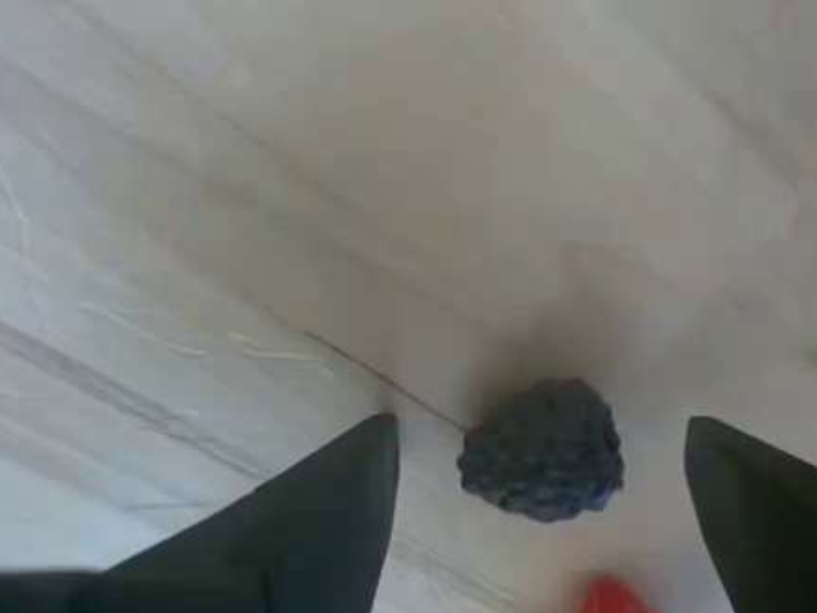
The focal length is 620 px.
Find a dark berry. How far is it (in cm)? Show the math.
Location: (540, 450)
Opposite edges: (461, 476), (618, 432)
Apparent span = √((618 − 461)² + (476 − 432)²) = 163 px
Real span ≈ 2.8 cm
Depth = focal length × real span / apparent span = 620 × 2.8 / 163 = 10.7 cm
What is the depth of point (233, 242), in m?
0.090
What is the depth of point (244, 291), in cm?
9.3
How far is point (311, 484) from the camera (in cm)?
7.2
